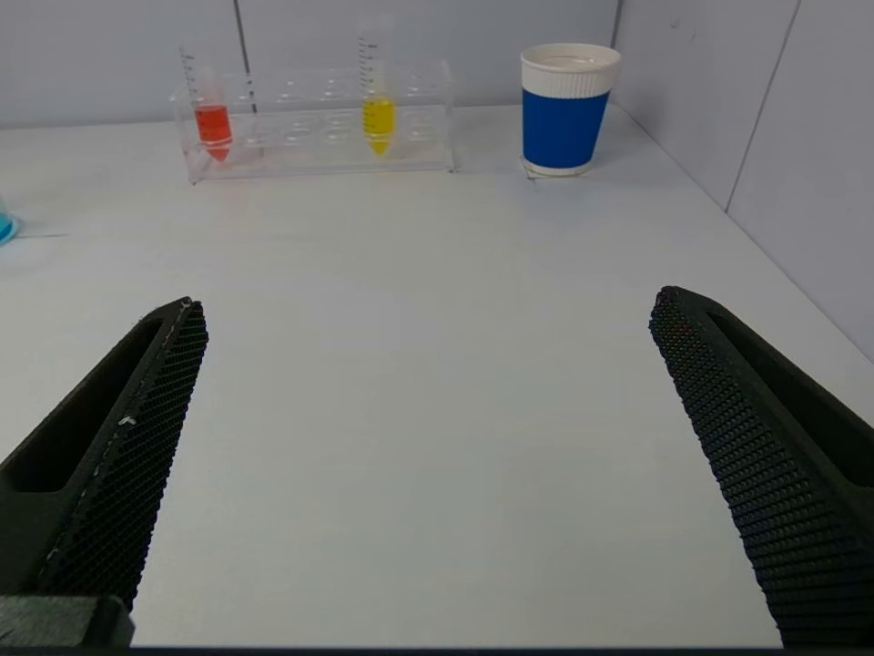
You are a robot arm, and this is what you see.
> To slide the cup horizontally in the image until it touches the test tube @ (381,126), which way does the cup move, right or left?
Left.
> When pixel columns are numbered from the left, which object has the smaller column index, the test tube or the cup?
The test tube.
